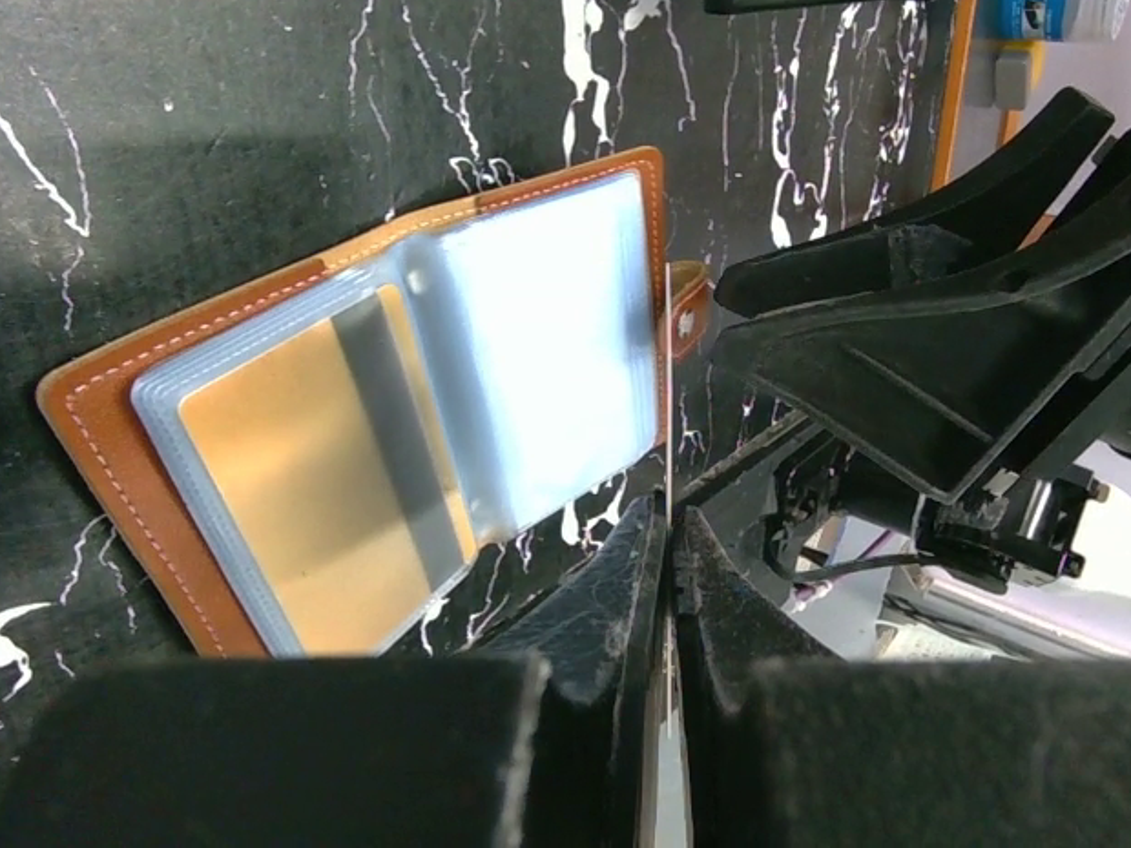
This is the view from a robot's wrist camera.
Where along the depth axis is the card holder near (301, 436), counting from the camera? 16.7cm
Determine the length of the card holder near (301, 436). 16.8cm
